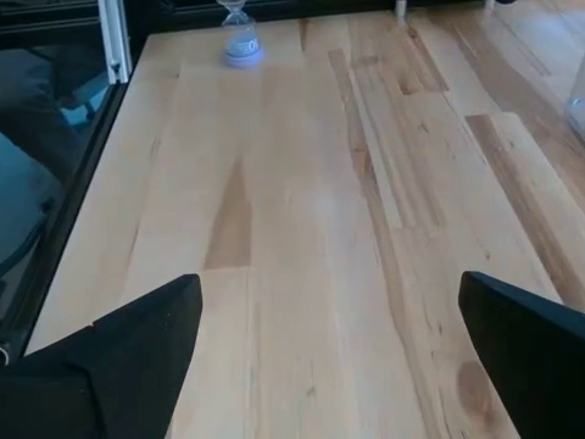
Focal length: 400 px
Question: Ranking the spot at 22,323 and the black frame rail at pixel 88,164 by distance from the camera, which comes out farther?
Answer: black frame rail at pixel 88,164

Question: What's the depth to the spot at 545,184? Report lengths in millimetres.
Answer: 278

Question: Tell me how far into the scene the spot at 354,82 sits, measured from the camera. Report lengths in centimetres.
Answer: 38.2

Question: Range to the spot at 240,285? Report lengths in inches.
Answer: 9.8

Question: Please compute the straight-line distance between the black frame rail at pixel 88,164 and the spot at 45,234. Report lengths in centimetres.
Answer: 7.6

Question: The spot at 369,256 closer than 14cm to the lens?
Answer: no

